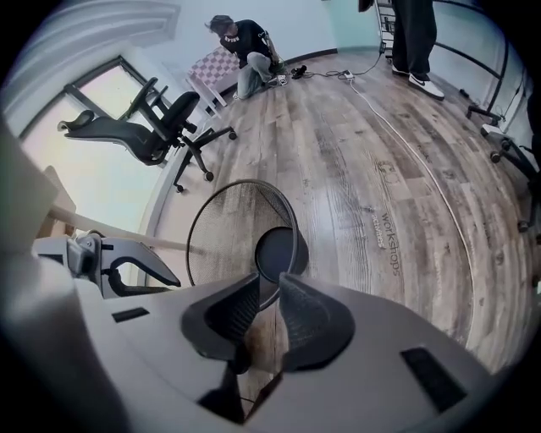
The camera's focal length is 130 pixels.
**Question:** Quick one: the spot at (310, 132) or the spot at (301, 200), which is farther out from the camera?
**Answer:** I think the spot at (310, 132).

**Question:** I need to know: is the spot at (195, 189) nearer the camera than the wastebasket at (244, 221) is? Reply YES or NO.
**Answer:** NO.

**Question:** Farther one, the spot at (162, 170) or the spot at (358, 260)?
**Answer:** The spot at (162, 170), I'd say.

